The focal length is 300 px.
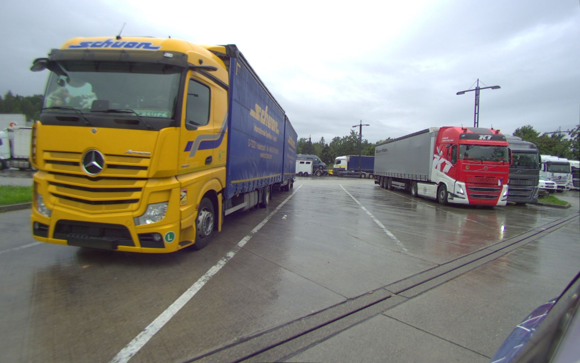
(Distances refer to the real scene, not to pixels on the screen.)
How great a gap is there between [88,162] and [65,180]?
1.53 feet

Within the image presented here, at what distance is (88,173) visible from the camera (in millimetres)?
4417

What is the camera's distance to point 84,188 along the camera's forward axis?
4617 mm

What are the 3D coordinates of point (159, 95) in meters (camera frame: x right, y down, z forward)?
(-2.10, -1.31, 4.97)

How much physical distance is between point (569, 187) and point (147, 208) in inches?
1687

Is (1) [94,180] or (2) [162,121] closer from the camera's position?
(2) [162,121]

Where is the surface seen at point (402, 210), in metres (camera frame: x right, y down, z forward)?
(4.70, 1.25, 12.15)

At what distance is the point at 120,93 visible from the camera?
578 centimetres

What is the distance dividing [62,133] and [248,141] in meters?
4.02

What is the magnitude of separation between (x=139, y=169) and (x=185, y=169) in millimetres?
637

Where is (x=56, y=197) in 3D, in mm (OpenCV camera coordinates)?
(-3453, 275, 4514)

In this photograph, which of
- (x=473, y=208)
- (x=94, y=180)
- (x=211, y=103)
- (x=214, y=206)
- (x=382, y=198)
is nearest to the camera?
(x=94, y=180)

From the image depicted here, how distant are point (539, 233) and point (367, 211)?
5.00 metres

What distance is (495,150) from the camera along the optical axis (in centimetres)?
1481

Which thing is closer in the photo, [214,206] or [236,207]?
[214,206]

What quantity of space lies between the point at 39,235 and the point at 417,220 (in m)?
9.64

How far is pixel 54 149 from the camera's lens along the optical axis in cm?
447

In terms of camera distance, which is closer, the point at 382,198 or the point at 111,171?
the point at 111,171

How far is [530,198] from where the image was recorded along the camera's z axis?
16.1 metres

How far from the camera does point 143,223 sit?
14.3ft

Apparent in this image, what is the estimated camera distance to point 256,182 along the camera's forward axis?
902cm

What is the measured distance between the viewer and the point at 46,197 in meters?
4.50

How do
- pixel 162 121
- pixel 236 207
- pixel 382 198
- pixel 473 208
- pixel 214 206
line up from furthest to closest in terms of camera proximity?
pixel 382 198, pixel 473 208, pixel 236 207, pixel 214 206, pixel 162 121
